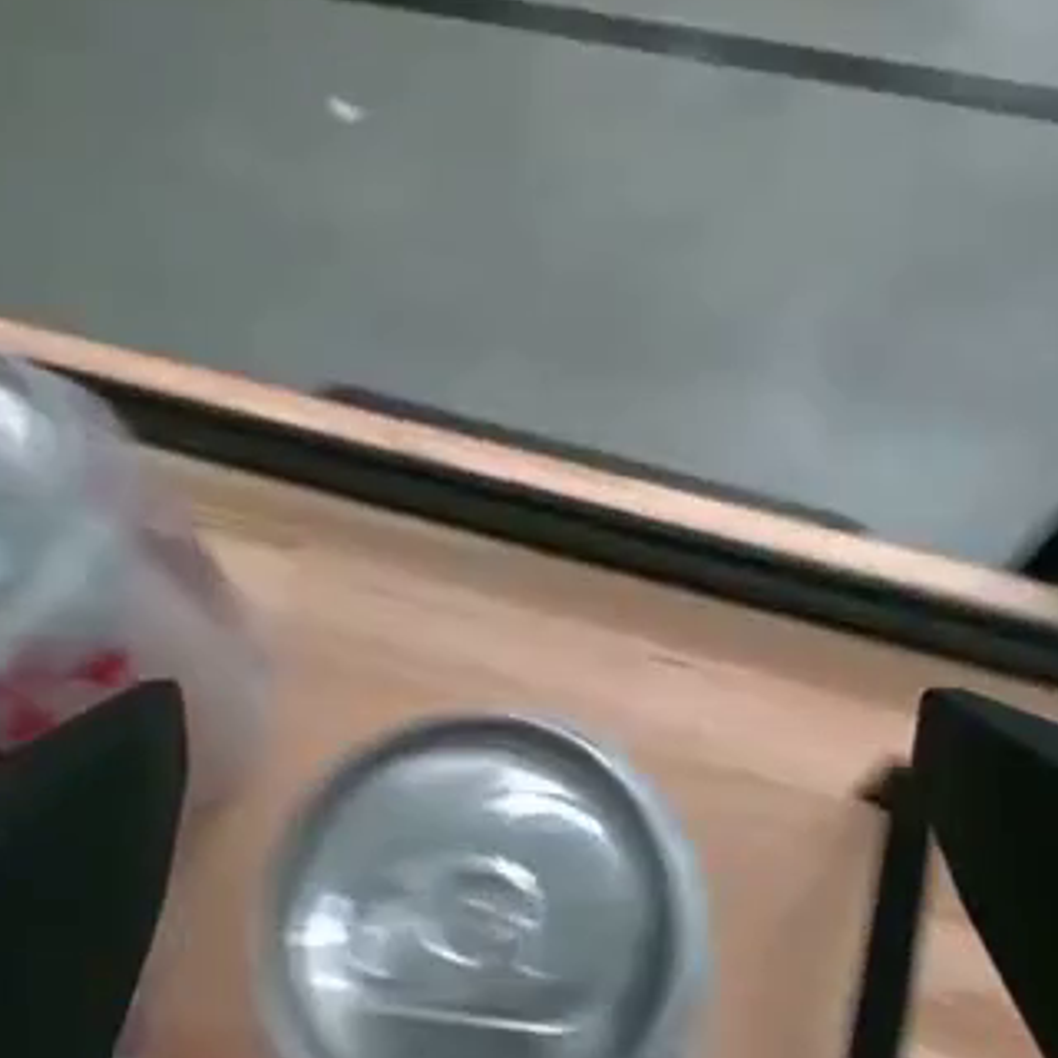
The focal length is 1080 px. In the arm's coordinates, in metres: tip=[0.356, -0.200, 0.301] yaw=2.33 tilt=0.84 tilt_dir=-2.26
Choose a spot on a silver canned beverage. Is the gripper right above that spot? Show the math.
Silver canned beverage: pixel (481, 940)
Where the gripper would land: (591, 815)
Error right in the image: about -0.014 m
Error up in the image: about -0.016 m
Image right, in the arm's axes = (cos(yaw), sin(yaw)) = (cos(2.33), sin(2.33)) = (-0.688, 0.725)
Image up, in the arm's axes = (-sin(yaw), cos(yaw)) = (-0.725, -0.688)
Move = error right * image right + error up * image up = -0.014 * (-0.688, 0.725) + (-0.016) * (-0.725, -0.688) = (0.021, 0.001) m
New position = tip + move = (0.356, -0.200) + (0.021, 0.001) = (0.377, -0.199) m
Length of the move = sqrt(0.021^2 + 0.001^2) = 0.021 m
Lined up (within 0.02 m)? 0.021 >= 0.02, so no
